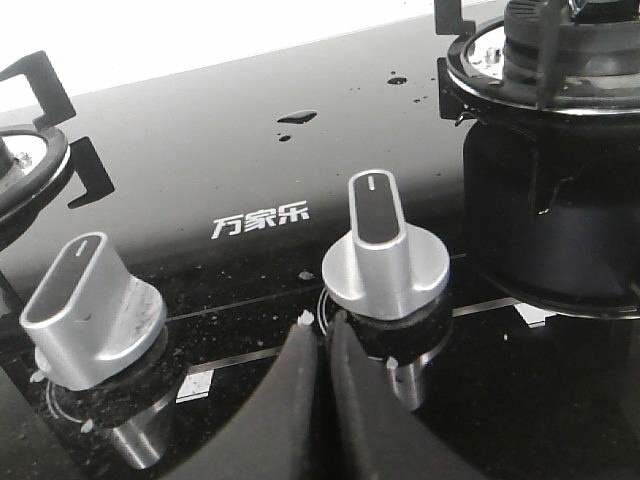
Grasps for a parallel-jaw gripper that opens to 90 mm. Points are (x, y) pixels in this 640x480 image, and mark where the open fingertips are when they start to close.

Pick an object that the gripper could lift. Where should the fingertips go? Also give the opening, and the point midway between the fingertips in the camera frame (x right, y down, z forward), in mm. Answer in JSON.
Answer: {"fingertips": [[298, 295], [481, 264]], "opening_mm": 65, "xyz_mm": [24, 21, 173]}

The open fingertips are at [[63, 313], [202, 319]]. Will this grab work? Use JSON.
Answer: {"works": true}

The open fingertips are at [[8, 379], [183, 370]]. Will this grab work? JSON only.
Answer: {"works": true}

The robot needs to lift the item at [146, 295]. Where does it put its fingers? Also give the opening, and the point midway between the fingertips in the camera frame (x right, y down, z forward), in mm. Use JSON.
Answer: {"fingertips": [[40, 461], [184, 254]], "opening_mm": 90, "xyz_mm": [-69, 42, 176]}

